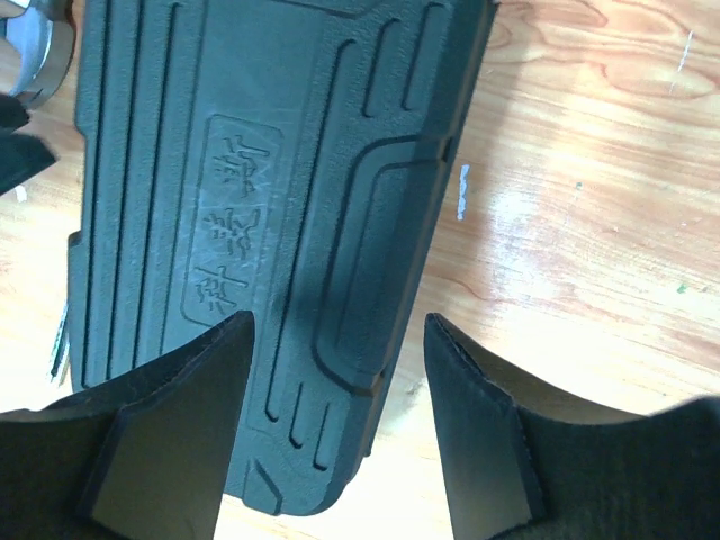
The real-world distance between point (x=469, y=323) and point (x=50, y=367) is approximately 26 cm.
The estimated depth of point (x=469, y=323) from the camera is 22 cm.
From point (x=307, y=250) to point (x=477, y=497) it is 10 cm.
The camera sees point (x=154, y=33) at a depth of 15 cm.
Along the camera's viewing axis, point (x=269, y=485) is 18 cm out.
